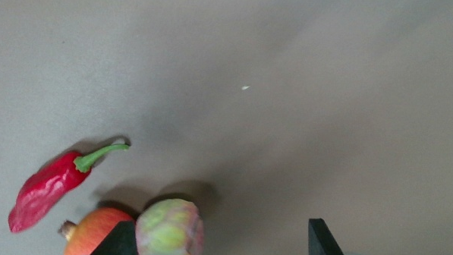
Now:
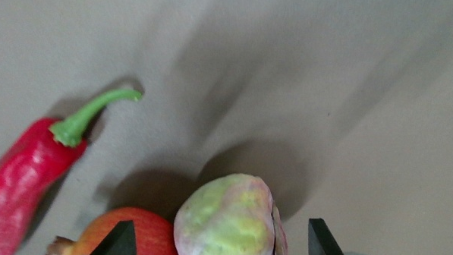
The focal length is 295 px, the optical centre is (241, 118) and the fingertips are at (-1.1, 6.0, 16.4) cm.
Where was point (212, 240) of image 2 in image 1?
[156, 237]
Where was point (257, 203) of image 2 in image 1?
[184, 219]
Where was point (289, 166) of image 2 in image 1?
[212, 197]
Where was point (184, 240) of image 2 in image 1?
[140, 234]
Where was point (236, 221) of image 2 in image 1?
[170, 228]
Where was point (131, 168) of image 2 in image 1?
[116, 184]
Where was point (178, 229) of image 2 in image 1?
[138, 227]
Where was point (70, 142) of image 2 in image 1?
[84, 170]
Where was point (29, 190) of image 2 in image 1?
[57, 194]
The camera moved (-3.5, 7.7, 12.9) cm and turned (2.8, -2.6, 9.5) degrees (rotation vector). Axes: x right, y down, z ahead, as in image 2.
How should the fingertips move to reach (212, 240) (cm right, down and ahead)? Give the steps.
Match in image 1: (156, 237)
Lens distortion: small
With the camera's turn undone = (156, 237) rotated by (-2.8, 2.6, -9.5) degrees = (191, 264)
Disparity in y = 264 - 240 = 24 px
Pixels from centre = 264 - 118 = 146 px
Depth = (focal length × move down - pixels from centre × move ahead) / disparity = (295 × 7.7 - 146 × 12.9) / 24 = (2271.5 - 1883.4) / 24 = 388.1 / 24 = 16.2 cm
Right of the camera = (x - centre x) × depth / focal length = (212 - 241) × 16.2 / 295 = -1.6 cm
Down from the camera = (y - centre y) × depth / focal length = (240 - 118) × 16.2 / 295 = 6.7 cm
From the fingertips = (right, down, depth) - fingertips = (-1.6, 6.7, 16.2) - (-1.1, 6.0, 16.4) = (-0.5, 0.7, -0.2) cm
Would the fingertips close on that exact spot? yes
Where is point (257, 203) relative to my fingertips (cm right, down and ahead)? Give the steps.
Match in image 1: (184, 219)
Lens distortion: small
With the camera's turn undone = (184, 219) rotated by (-2.8, 2.6, -9.5) degrees = (216, 242)
Disparity in x = 216 - 257 = -41 px
Pixels from centre = 216 - 241 = -25 px
Depth = (focal length × move right - pixels from centre × move ahead) / disparity = (295 × (-3.5) - (-25) × 12.9) / (-41) = (-1032.5 - (-322.5)) / (-41) = -710 / (-41) = 17.3 cm
Right of the camera = (x - centre x) × depth / focal length = (257 - 241) × 17.3 / 295 = 0.9 cm
Down from the camera = (y - centre y) × depth / focal length = (203 - 118) × 17.3 / 295 = 5.0 cm
From the fingertips = (right, down, depth) - fingertips = (0.9, 5.0, 17.3) - (-1.1, 6.0, 16.4) = (2.0, -1.0, 0.9) cm
Would the fingertips close on that exact spot? maybe
